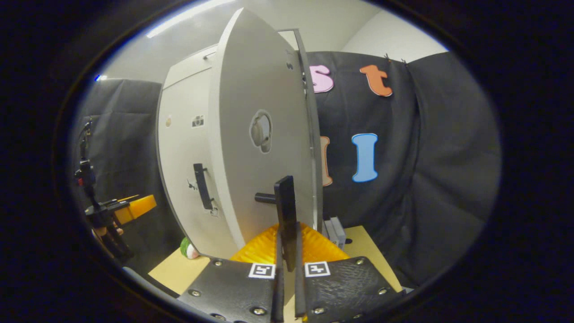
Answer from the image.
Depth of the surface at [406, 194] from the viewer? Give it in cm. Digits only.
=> 47.0
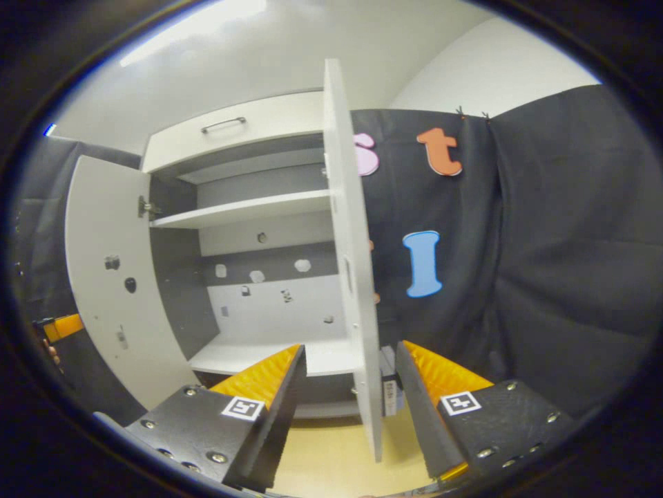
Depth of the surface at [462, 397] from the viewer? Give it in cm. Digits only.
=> 5.6
